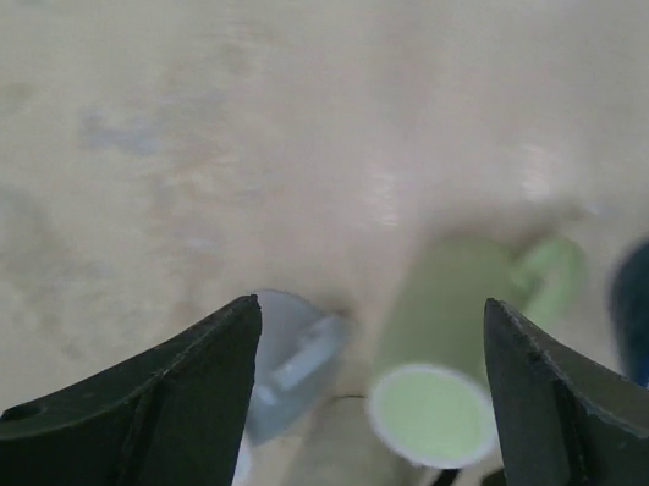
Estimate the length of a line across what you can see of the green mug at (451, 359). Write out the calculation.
True size ≈ 11.7 cm
Edges: (401, 454), (509, 252)
Size in pixels = sqrt((509 - 401)^2 + (454 - 252)^2) = 229 px
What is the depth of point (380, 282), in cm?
32.7
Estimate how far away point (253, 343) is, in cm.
13.7
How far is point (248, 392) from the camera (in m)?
0.132
